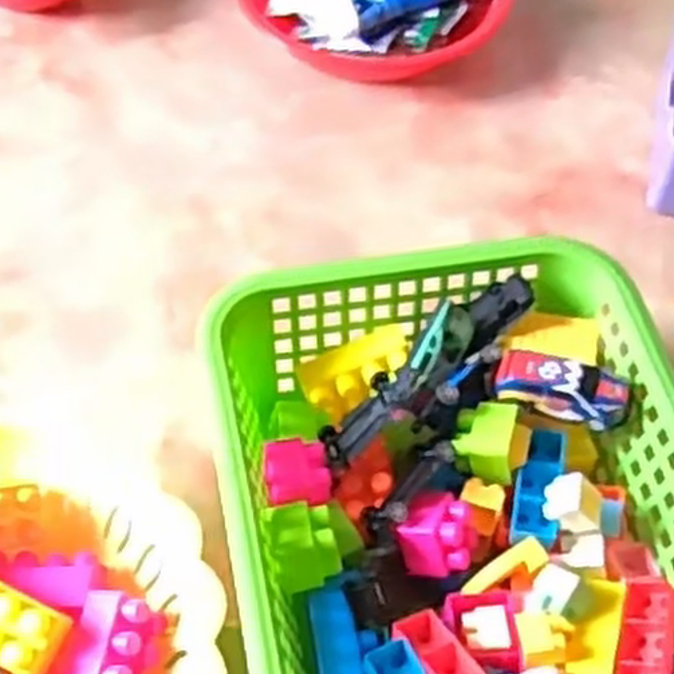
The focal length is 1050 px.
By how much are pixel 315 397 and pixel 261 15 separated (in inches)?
12.89

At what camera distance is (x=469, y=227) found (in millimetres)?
675

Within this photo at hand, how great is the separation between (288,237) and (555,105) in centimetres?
22.5

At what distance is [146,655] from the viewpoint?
45.2 centimetres

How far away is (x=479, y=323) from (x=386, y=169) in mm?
199

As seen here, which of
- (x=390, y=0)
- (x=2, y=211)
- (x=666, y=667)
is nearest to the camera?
(x=666, y=667)

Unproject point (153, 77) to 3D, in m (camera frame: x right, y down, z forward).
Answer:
(-0.128, -0.181, 0.741)

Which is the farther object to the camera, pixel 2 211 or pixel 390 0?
pixel 390 0

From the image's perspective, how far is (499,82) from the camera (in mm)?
756

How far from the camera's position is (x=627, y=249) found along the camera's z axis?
2.182ft

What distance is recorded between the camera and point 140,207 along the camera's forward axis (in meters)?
0.665

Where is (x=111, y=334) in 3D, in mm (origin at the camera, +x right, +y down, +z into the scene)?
(-131, -2, 609)

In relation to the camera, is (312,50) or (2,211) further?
(312,50)

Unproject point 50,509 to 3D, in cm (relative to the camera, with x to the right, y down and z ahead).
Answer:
(-13.8, 8.3, 49.7)

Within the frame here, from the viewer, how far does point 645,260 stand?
66.0cm

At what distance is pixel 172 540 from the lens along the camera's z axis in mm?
466

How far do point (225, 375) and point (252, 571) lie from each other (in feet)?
0.345

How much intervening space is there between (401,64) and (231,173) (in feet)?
0.474

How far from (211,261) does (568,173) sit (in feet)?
0.800

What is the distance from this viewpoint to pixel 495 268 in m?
0.555

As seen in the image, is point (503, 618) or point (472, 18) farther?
point (472, 18)

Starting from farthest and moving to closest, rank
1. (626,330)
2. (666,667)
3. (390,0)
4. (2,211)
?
(390,0)
(2,211)
(626,330)
(666,667)

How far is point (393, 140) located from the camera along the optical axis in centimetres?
71.9
